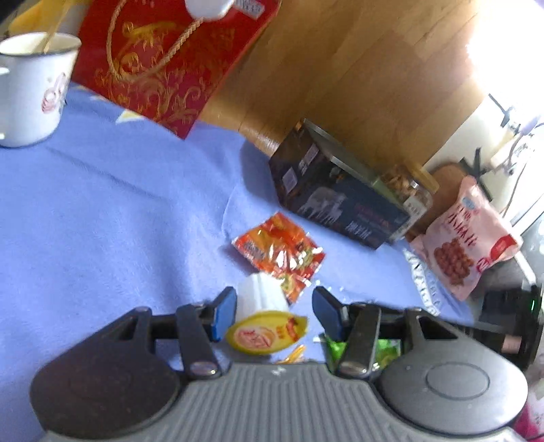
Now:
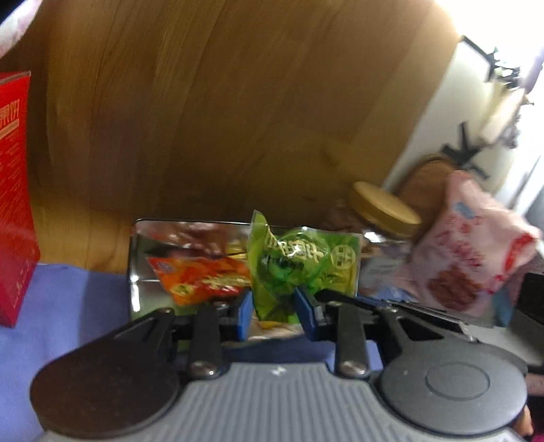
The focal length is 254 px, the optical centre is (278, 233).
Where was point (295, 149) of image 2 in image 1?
[382, 124]
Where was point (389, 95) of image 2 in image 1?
[438, 114]
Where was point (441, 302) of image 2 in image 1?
[442, 268]
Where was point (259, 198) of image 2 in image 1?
[353, 145]
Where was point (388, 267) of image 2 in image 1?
[418, 209]
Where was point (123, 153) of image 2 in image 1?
[294, 84]
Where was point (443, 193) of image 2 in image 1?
[456, 190]
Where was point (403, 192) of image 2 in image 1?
[434, 175]
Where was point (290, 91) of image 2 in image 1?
[391, 93]
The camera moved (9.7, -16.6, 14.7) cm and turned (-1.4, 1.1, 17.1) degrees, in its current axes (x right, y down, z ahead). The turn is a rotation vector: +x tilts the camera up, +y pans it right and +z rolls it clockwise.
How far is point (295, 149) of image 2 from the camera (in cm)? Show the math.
Same point in image 1: (382, 124)
Lens distortion: too large to triangulate
Estimated depth: about 25.5 cm
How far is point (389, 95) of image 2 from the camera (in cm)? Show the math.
Same point in image 1: (438, 114)
Lens distortion: too large to triangulate
Estimated depth: about 23.0 cm
